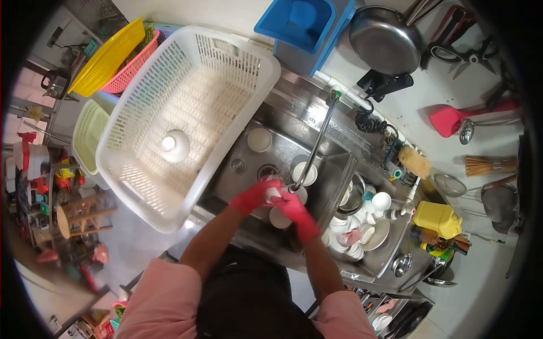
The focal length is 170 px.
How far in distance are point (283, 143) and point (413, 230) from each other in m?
0.876

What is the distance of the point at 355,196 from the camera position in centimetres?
83.4

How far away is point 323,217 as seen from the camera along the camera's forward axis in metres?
0.619

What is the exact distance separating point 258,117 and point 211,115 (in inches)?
13.77

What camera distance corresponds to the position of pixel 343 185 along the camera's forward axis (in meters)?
0.622

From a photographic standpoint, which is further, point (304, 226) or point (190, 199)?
point (304, 226)

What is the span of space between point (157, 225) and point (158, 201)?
12.3 centimetres

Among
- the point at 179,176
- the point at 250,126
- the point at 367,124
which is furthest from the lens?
the point at 250,126

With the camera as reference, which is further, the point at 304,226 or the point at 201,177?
the point at 304,226

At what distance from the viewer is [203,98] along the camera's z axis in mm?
550

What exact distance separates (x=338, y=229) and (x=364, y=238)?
7.34 inches

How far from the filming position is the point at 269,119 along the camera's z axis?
0.833m

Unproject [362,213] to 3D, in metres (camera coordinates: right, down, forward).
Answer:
(0.516, 0.206, 0.818)

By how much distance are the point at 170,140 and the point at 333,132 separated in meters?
0.584

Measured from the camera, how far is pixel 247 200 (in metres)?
0.504

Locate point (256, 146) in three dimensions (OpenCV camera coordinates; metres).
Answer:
(-0.047, -0.136, 0.793)

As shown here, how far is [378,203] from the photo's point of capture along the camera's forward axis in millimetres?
758

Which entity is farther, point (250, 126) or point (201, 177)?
point (250, 126)

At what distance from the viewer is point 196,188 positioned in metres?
0.377

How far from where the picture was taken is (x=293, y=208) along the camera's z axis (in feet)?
1.698

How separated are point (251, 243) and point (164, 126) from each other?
54.1 centimetres

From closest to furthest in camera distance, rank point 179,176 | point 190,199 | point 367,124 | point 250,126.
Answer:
point 190,199 < point 367,124 < point 179,176 < point 250,126

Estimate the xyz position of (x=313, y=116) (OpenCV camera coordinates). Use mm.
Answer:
(176, -225, 612)
